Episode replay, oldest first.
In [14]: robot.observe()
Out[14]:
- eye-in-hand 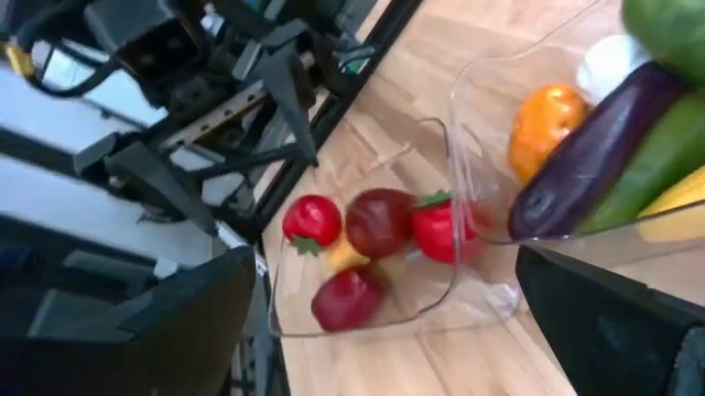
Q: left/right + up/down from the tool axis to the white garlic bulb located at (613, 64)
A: Right by 6.8 inches; up by 2.3 inches.
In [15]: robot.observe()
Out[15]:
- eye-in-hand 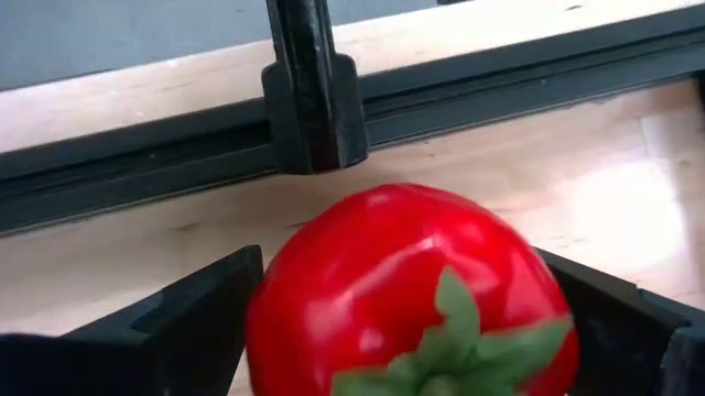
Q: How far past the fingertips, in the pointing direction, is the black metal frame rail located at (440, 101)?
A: 0.6 inches.
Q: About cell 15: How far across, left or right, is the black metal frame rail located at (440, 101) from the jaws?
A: Right by 0.6 inches.
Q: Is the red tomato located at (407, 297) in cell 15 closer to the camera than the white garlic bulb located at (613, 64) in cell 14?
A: Yes.
